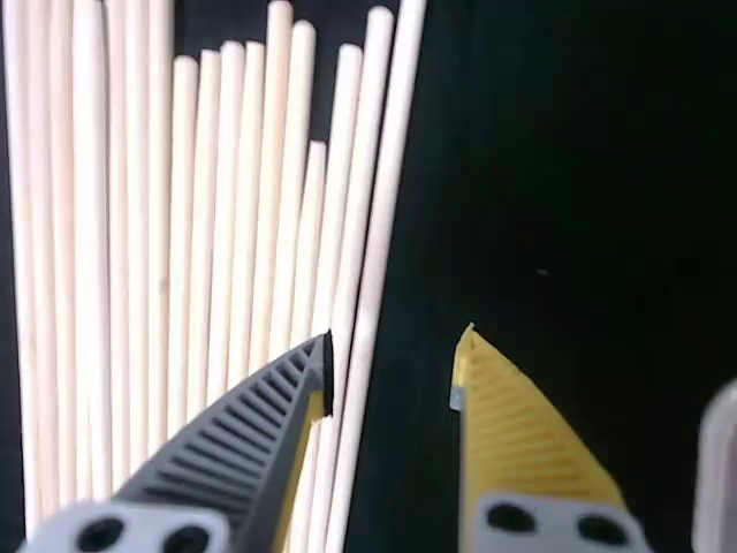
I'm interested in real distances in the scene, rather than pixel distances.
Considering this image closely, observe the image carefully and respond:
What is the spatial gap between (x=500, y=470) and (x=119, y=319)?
0.110m

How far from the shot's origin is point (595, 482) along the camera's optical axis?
8.3cm

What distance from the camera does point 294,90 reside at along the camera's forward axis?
12.5 centimetres

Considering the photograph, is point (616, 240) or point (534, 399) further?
point (616, 240)

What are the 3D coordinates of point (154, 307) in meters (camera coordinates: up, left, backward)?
(-0.010, 0.056, -0.145)

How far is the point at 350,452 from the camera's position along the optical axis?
0.150 m

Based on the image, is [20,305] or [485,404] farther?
[20,305]

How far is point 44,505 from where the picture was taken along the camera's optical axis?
165 millimetres

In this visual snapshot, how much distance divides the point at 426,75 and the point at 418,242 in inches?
1.58

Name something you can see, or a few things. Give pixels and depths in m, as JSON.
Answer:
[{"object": "wooden chopsticks", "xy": [184, 230], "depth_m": 0.138}]

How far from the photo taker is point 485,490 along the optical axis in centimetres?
8.2

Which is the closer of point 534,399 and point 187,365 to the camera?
point 534,399

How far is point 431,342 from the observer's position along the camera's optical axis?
0.141m

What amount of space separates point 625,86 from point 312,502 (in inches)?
5.50

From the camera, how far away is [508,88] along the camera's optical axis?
12.2 cm

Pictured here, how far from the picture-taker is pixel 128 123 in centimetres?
13.1

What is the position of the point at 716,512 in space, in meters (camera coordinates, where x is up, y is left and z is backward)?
(-0.067, -0.099, -0.143)

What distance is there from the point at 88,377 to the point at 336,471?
7.7cm
